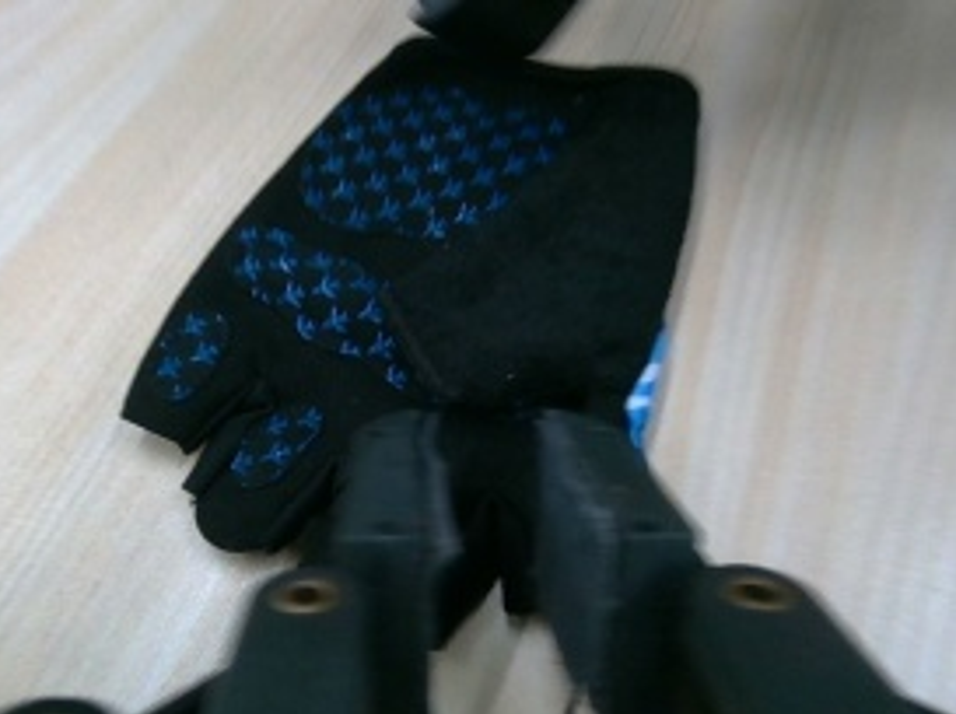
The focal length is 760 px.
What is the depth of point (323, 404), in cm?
13.5
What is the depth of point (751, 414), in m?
0.136
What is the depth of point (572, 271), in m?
0.138
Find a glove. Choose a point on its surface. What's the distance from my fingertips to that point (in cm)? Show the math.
Where the fingertips would meet: pixel (488, 470), depth ≈ 11.4 cm
Glove: pixel (400, 243), depth ≈ 14.6 cm
Ahead = object depth - fingertip depth = 14.6 - 11.4 = 3.2 cm
Right of the fingertips ≈ -1.4 cm
Down from the fingertips ≈ -4.1 cm
Straight-line distance = √(ahead² + right² + down²) = √(3.2² + (-1.4)² + (-4.1)²) = 5.4 cm
